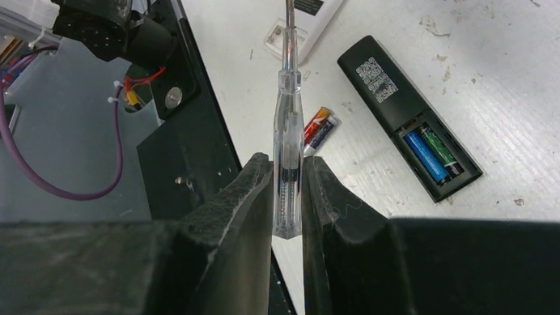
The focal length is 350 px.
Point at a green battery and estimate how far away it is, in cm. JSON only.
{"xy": [431, 140], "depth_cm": 26.6}
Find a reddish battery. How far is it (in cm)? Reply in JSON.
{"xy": [317, 122], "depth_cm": 32.6}
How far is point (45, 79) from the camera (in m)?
0.677
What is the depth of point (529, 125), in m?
0.245
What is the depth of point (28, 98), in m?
0.695
